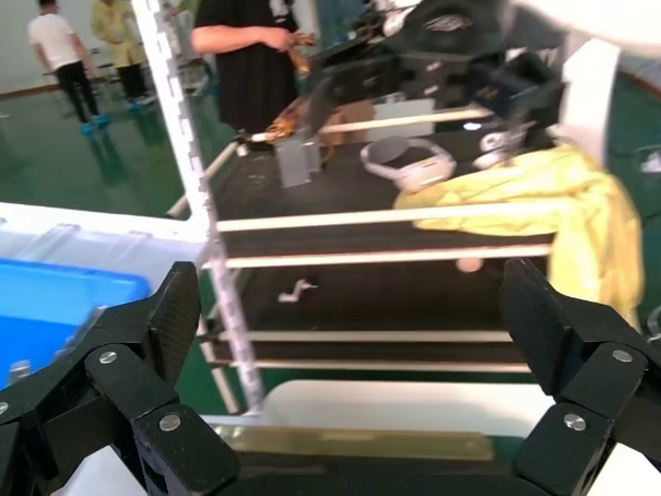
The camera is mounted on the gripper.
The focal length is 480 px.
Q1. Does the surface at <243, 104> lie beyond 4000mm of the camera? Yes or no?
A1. no

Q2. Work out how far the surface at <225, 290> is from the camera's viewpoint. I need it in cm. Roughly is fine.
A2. Roughly 72cm from the viewpoint.

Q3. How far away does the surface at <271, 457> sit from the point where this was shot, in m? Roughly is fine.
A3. About 0.66m from the camera.

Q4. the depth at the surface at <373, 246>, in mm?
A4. Somewhere near 1269mm.

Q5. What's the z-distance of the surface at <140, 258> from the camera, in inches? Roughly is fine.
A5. I'd estimate 26in.

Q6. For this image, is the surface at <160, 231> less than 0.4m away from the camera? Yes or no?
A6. no

